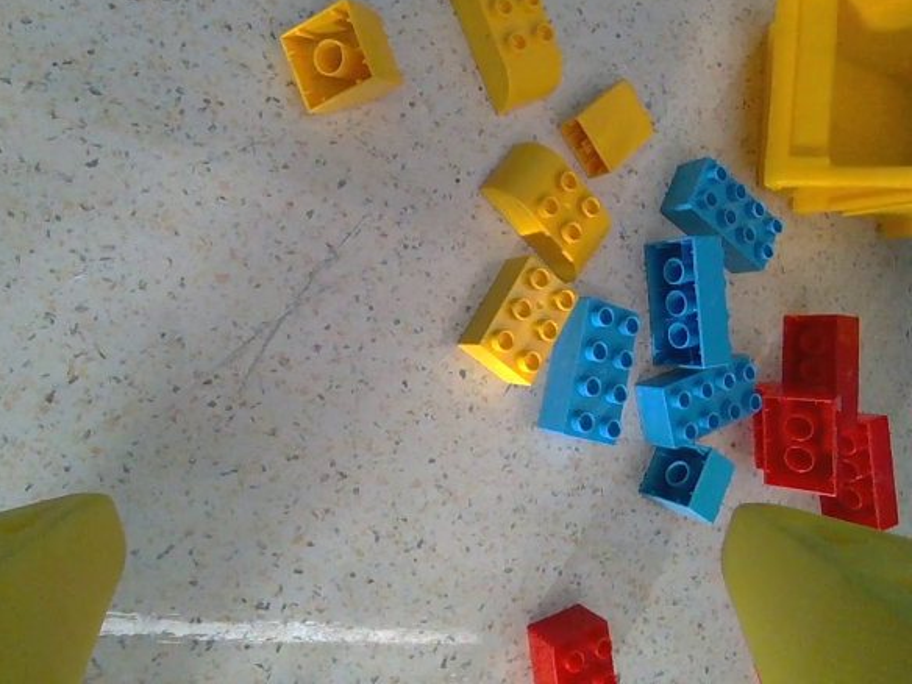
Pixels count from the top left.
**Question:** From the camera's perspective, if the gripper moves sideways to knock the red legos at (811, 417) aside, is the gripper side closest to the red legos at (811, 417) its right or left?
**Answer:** right

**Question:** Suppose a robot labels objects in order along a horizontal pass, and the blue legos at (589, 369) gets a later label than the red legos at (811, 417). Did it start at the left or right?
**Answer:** right

